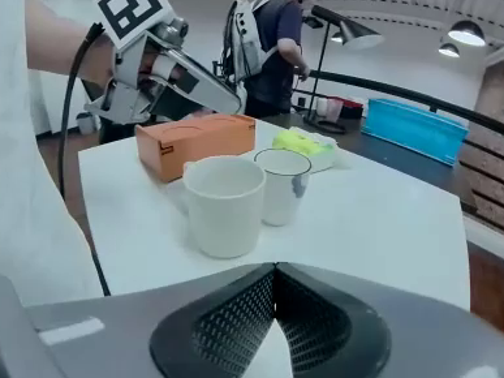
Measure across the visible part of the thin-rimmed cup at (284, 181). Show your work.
Physical size ≈ 10.6 cm
Edges: (279, 149), (291, 220)
Size in pixels = √((291 − 279)² + (220 − 149)²) = 72 px
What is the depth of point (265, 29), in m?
0.968
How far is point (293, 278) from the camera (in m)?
0.087
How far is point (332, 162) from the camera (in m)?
0.453
